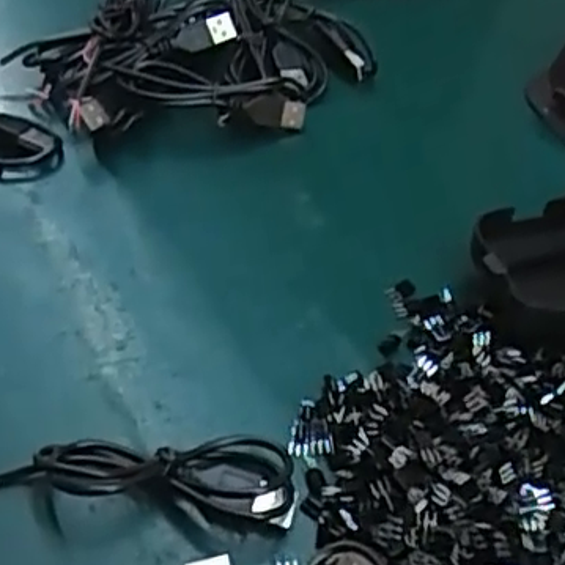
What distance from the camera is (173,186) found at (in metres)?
0.381

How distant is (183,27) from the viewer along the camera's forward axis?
1.333 feet

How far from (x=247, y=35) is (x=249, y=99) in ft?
0.166

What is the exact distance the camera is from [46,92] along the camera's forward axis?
394mm

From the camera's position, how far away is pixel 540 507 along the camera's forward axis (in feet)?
0.946

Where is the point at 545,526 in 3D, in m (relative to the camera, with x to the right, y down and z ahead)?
(0.082, 0.075, 0.285)

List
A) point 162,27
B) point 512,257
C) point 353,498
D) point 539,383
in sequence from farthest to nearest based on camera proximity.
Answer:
point 162,27 → point 512,257 → point 539,383 → point 353,498

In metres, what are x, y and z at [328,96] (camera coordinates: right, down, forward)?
(0.023, -0.092, 0.432)

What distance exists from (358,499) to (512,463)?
53mm

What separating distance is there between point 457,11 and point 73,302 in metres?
0.304

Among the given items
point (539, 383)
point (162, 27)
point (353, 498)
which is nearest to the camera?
point (353, 498)

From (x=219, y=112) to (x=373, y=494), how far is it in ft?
0.617

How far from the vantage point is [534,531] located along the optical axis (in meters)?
0.283

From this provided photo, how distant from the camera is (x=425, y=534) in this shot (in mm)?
273

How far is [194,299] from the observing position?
333 millimetres

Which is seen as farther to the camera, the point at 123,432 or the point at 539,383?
the point at 539,383

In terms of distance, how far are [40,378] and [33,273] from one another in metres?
0.048

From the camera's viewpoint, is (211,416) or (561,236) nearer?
(211,416)

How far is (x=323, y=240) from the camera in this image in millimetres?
372

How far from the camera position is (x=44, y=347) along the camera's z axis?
313 millimetres

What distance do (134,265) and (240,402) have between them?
7.6 cm

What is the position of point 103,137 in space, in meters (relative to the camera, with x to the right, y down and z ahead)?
(-0.078, -0.063, 0.379)

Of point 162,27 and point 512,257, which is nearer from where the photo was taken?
point 512,257
